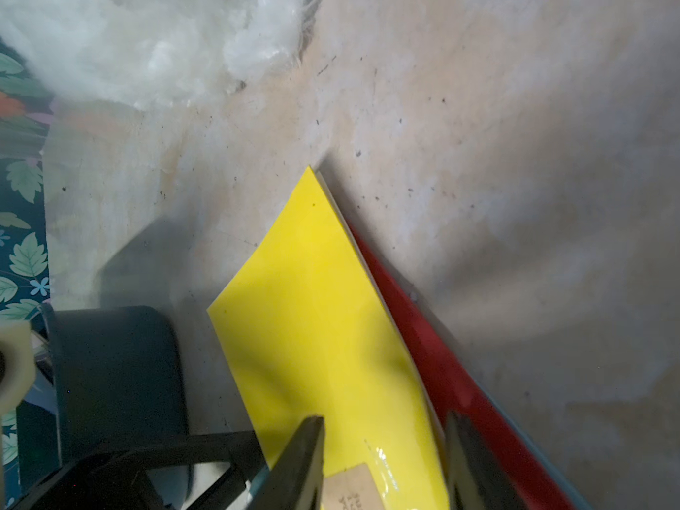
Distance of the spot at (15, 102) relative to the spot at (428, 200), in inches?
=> 30.4 in
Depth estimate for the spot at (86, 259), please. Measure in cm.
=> 45.9 cm
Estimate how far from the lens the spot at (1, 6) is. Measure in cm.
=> 12.7 cm
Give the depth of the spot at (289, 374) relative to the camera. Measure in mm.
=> 151 mm
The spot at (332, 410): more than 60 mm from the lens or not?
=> Yes
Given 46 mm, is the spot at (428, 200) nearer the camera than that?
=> No
